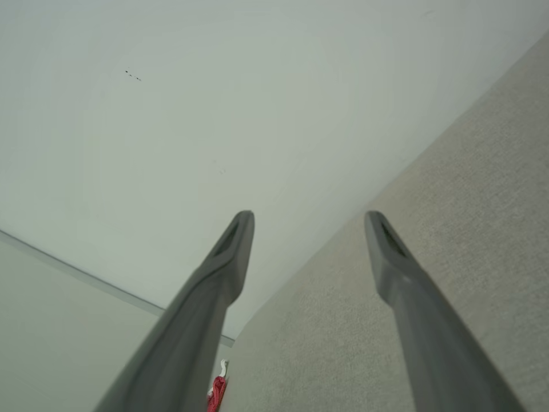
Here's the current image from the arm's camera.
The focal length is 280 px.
Which one's further back, the spot at column 540, row 148 or the spot at column 74, row 17?
spot at column 74, row 17

From the viewpoint of this shot, is the spot at column 492, row 214 under 13 cm away? Yes or no?
No.

In three-dimensional space, how far apart are the spot at column 187, row 347 and the spot at column 492, row 214? Give it in cm.
25.1

How far is the spot at column 98, row 137 away from the spot at column 74, row 17? Give it in cm.
26.2

Tell me how much more distant the spot at column 79, row 257 is than the spot at column 187, row 347. Give it in cm.
98.4

